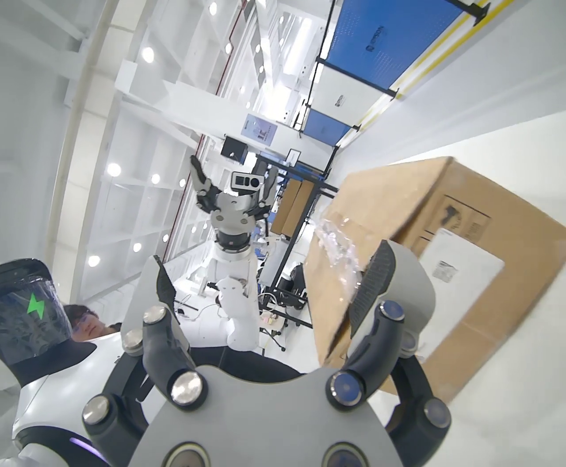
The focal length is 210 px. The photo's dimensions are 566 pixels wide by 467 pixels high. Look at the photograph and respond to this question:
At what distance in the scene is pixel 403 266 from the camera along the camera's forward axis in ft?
0.249

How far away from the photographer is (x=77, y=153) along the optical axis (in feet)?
10.115

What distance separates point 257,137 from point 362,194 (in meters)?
3.938

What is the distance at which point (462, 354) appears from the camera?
20.8 centimetres

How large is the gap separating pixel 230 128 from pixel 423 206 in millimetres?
4157

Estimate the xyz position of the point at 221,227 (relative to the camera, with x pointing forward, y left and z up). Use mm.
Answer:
(338, 90, 7)

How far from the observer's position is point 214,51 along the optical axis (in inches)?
175.20

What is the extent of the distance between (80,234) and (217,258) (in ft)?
13.827

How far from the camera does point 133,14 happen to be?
9.046 ft

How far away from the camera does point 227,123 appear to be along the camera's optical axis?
374.4 centimetres

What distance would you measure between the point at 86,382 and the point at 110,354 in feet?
0.228

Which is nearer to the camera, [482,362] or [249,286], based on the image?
[482,362]

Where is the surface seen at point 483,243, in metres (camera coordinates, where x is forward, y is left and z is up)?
(0.174, -0.177, -0.009)

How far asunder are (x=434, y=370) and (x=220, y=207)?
12.96 inches

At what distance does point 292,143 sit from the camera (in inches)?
157.67

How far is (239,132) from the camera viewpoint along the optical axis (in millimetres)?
3785

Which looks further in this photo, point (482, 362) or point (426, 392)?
point (482, 362)

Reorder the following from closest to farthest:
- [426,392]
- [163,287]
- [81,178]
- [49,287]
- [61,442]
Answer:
[426,392] < [163,287] < [61,442] < [49,287] < [81,178]

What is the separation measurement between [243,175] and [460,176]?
32.8 cm

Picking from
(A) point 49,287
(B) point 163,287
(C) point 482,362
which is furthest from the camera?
(A) point 49,287

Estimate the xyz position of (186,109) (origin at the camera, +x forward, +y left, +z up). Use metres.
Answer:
(3.660, 1.627, 2.171)

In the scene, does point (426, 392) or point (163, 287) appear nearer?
point (426, 392)

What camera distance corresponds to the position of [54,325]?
1.399 ft
